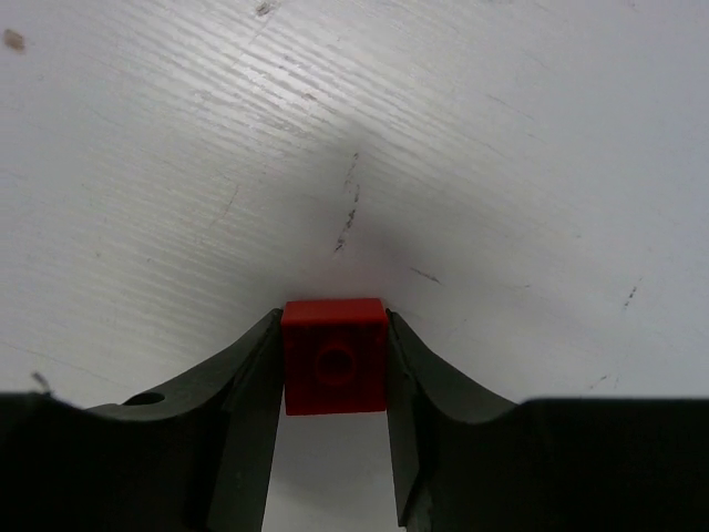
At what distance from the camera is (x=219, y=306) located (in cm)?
14.9

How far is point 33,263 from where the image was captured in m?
0.142

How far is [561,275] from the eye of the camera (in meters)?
0.153

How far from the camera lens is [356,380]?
134 millimetres

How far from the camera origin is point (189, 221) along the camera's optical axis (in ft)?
0.463

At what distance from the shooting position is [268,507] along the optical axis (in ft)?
0.566

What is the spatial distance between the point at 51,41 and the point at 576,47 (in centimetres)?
15.8

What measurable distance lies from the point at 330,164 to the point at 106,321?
94 millimetres

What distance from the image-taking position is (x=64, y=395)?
15.5cm

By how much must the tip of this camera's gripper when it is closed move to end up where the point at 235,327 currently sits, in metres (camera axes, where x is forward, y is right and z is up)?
(0.002, -0.035, -0.003)

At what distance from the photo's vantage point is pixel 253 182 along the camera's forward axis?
0.456ft

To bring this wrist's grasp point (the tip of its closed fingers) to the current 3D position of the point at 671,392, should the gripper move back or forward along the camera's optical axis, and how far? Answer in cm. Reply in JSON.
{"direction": "forward", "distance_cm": 1.9}

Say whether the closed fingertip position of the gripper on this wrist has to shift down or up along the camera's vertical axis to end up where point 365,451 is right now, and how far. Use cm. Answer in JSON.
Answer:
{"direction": "down", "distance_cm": 5.3}

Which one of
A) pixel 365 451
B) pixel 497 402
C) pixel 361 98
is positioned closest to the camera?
pixel 497 402

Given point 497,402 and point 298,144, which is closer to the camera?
point 497,402

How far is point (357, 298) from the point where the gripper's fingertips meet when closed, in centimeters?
1.1

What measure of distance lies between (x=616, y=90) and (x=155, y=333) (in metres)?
0.173

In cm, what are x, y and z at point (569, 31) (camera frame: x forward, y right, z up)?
(13.2, 6.6, 7.4)

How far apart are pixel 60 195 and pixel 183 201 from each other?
0.127 feet

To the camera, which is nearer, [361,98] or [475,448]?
[475,448]

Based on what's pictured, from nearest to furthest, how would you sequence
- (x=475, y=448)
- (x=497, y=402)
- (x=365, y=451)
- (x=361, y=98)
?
(x=475, y=448)
(x=497, y=402)
(x=361, y=98)
(x=365, y=451)

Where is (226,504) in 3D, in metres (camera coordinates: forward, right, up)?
(0.076, -0.023, -0.041)

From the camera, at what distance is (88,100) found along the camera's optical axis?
130 millimetres

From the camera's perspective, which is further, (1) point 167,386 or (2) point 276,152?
(2) point 276,152

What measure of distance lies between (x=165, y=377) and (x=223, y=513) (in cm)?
9.1

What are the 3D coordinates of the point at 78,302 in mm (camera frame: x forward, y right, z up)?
(146, -94, -10)

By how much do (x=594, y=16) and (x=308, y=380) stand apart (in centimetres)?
14.2
